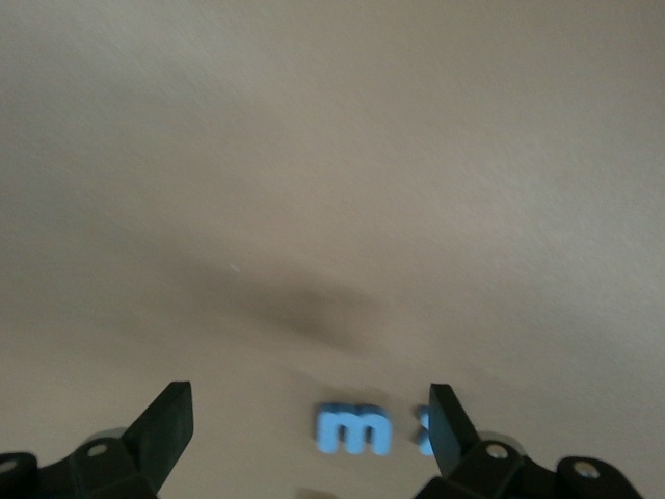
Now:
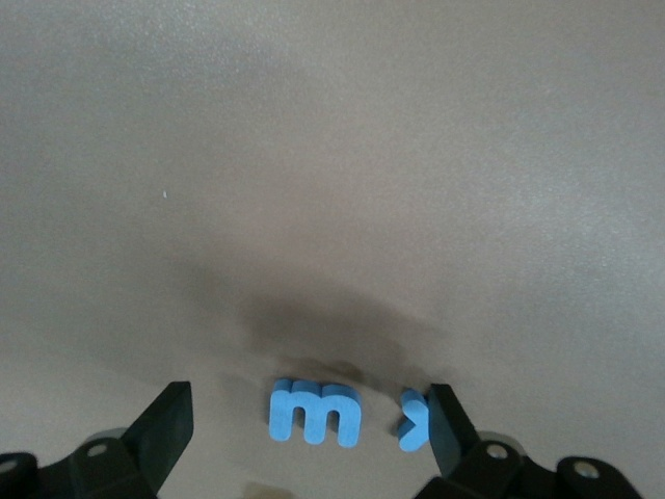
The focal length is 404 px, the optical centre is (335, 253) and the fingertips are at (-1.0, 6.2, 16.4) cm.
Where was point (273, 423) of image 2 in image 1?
[321, 439]
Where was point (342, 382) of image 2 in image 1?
[373, 403]
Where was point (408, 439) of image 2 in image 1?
[426, 445]
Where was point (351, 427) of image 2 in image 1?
[383, 439]
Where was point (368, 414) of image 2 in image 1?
[395, 428]
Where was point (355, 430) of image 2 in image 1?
[386, 441]
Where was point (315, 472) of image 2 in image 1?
[356, 478]
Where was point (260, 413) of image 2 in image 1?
[307, 430]
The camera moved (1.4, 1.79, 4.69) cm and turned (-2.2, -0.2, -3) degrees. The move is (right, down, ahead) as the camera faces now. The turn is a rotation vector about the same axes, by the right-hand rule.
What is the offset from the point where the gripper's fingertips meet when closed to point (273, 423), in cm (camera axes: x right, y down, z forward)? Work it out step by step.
In image 1: (321, 439)
Lens distortion: small
Without the rotation = (321, 439) rotated by (2.2, 0.2, 3) degrees = (313, 420)
Parallax in x = 313 - 273 = 40 px
Pixels from centre = 313 - 335 = -22 px
Depth = (focal length · move right - pixels from centre · move ahead) / parallax = (404 · 1.4 - (-22) · 4.69) / 40 = (565.6 - (-103.18)) / 40 = 668.78 / 40 = 16.7 cm
Right of the camera = (x - centre x) · depth / focal length = (273 - 335) · 16.7 / 404 = -2.6 cm
Down from the camera = (y - centre y) · depth / focal length = (423 - 253) · 16.7 / 404 = 7.0 cm
Offset = (right, down, depth) - fingertips = (-2.6, 7.0, 16.7) - (-1.0, 6.2, 16.4) = (-1.6, 0.8, 0.3) cm
If I closed now, would that point be between the fingertips? yes
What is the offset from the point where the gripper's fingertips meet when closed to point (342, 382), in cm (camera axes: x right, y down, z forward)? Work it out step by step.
In image 1: (373, 403)
Lens distortion: small
Without the rotation = (373, 403) rotated by (2.2, 0.2, 3) degrees = (367, 387)
Parallax in x = 367 - 342 = 25 px
Pixels from centre = 367 - 335 = 32 px
Depth = (focal length · move right - pixels from centre · move ahead) / parallax = (404 · 1.4 - 32 · 4.69) / 25 = (565.6 - 150.08) / 25 = 415.52 / 25 = 16.6 cm
Right of the camera = (x - centre x) · depth / focal length = (342 - 335) · 16.6 / 404 = 0.3 cm
Down from the camera = (y - centre y) · depth / focal length = (382 - 253) · 16.6 / 404 = 5.3 cm
Offset = (right, down, depth) - fingertips = (0.3, 5.3, 16.6) - (-1.0, 6.2, 16.4) = (1.3, -0.9, 0.2) cm
If I closed now, would that point be between the fingertips? yes
